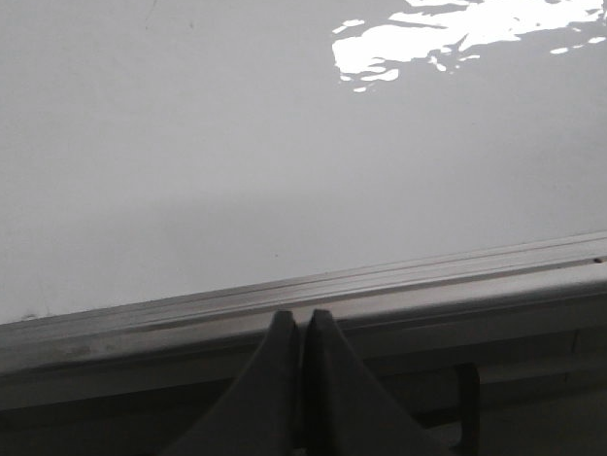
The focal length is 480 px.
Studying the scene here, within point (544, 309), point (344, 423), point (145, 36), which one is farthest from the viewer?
point (145, 36)

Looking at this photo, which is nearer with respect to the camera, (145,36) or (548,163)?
(548,163)

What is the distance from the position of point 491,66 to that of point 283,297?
0.119 metres

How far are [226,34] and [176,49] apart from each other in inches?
0.86

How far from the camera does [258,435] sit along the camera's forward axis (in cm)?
6.7

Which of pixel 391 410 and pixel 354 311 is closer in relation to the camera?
pixel 391 410

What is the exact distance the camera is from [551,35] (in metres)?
0.182

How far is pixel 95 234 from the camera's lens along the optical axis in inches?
7.61

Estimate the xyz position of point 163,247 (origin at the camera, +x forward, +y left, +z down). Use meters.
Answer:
(0.190, 0.055, 0.008)

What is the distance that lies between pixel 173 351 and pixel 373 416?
0.384ft

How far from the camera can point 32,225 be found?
0.196 meters

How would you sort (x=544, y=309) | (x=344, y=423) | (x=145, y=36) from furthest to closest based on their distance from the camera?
(x=145, y=36), (x=544, y=309), (x=344, y=423)

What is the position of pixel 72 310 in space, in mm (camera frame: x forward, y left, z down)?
(192, 91, 32)

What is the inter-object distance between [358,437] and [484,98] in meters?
0.152

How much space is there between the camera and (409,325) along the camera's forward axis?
16.9 cm

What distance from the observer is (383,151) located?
18.4 cm

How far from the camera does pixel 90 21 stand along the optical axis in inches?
7.90

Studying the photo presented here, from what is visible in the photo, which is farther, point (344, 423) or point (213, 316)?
point (213, 316)

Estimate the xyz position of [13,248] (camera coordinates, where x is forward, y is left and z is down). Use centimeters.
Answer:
(19.6, 11.8, 0.8)

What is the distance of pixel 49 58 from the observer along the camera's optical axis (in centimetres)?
20.1

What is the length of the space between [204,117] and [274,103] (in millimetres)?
29

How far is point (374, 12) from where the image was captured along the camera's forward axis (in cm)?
18.9

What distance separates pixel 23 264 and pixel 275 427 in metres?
0.167
